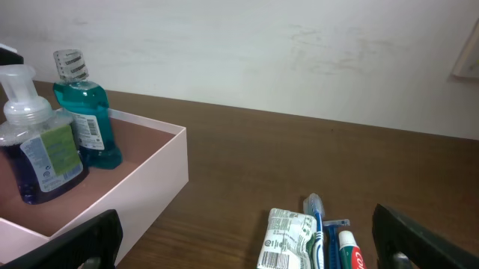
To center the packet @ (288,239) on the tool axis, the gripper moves 52 mm to the right and 132 mm down.
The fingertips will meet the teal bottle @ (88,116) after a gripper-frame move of 202 mm to the left, 42 mm down and 232 mm forward.
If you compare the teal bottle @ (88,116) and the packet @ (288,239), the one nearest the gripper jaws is the packet.
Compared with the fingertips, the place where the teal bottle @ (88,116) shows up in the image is higher.
